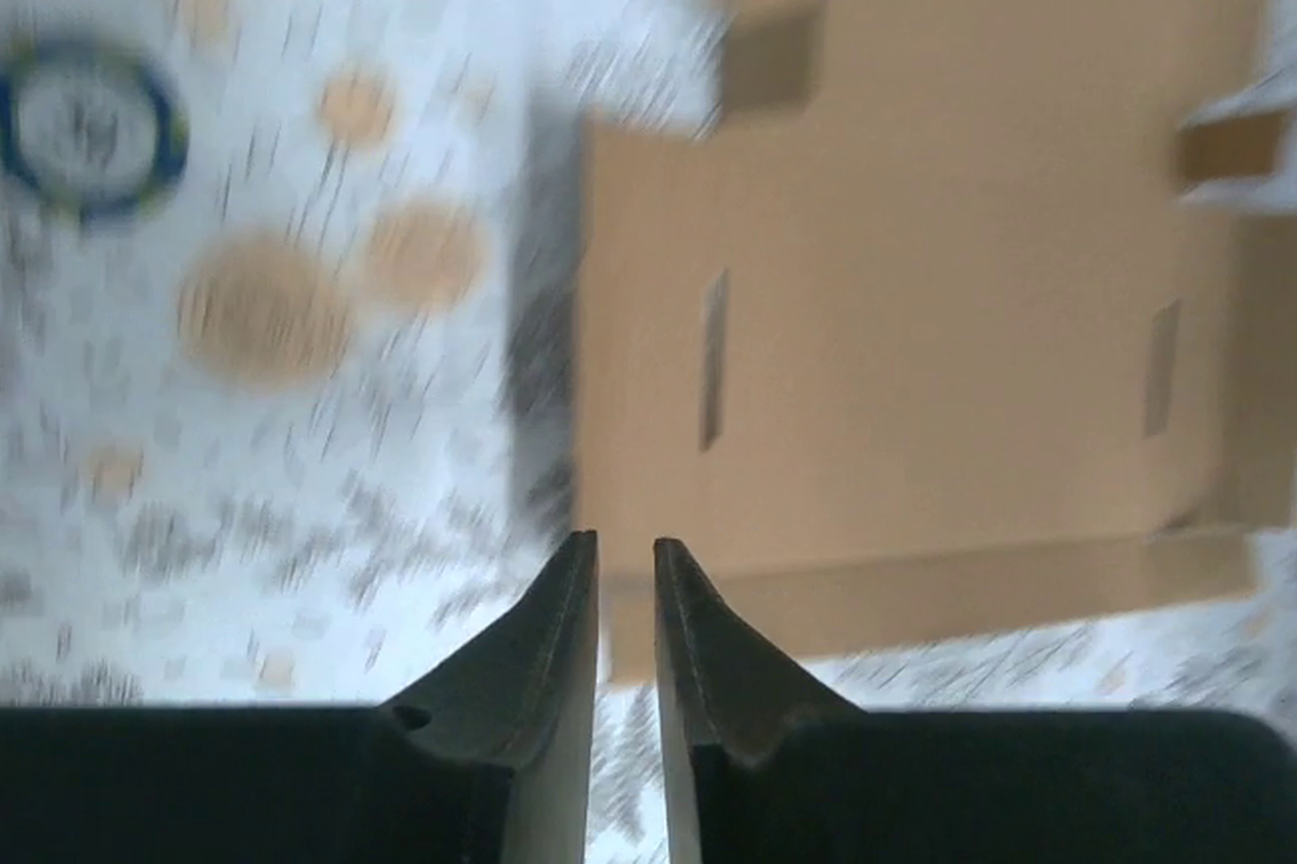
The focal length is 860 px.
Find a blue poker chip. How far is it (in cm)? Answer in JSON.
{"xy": [82, 120], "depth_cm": 19.0}
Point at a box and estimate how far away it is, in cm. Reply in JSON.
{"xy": [946, 386], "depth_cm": 29.1}
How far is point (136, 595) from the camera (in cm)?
21.1
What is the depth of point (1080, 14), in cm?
29.0
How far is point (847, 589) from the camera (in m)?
0.284
